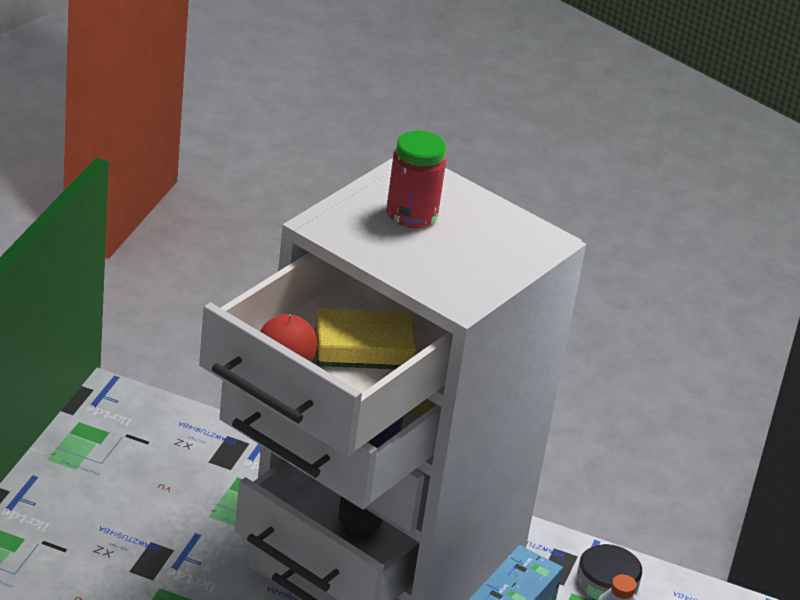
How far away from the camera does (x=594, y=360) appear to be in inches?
192.87

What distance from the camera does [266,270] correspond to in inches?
197.90

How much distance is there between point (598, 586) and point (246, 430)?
0.620 m

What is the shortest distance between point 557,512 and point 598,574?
1.513 m

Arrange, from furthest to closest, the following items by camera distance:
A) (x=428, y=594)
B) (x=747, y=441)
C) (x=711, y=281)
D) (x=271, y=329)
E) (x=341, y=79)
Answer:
(x=341, y=79)
(x=711, y=281)
(x=747, y=441)
(x=428, y=594)
(x=271, y=329)

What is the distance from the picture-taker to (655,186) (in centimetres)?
547.4

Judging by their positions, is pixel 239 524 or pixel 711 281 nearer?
pixel 239 524

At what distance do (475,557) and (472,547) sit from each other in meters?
0.028

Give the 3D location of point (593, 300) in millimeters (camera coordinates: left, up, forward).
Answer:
(-434, -1, 5074)

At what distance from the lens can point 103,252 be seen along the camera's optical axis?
123.82 inches

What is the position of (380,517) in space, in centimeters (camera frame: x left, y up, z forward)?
(2.4, -26.5, 275.6)

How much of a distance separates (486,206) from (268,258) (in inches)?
93.70

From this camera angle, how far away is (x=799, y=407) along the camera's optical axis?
403.9cm

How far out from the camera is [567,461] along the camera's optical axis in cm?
462.0

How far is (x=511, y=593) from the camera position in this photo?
2.660 metres

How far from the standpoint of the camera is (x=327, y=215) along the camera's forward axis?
2665 millimetres

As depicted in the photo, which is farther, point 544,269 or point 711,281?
point 711,281
